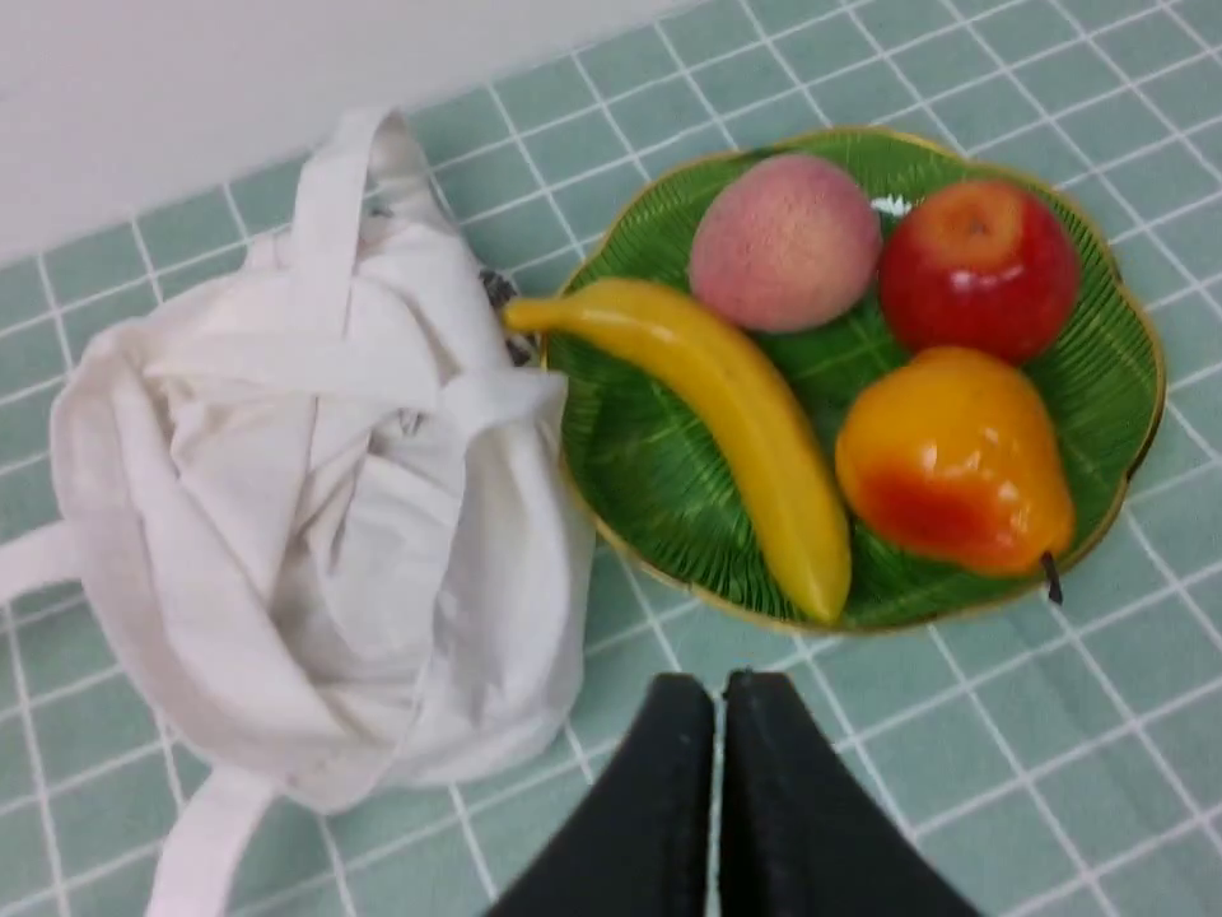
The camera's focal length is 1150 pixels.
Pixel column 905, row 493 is 60 millimeters above the counter.
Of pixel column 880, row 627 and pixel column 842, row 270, pixel column 842, row 270 is higher.
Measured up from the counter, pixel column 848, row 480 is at 45 millimeters.
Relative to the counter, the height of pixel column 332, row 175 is 98 millimeters.
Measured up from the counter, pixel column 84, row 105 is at 71 millimeters.
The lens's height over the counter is 430 millimeters.
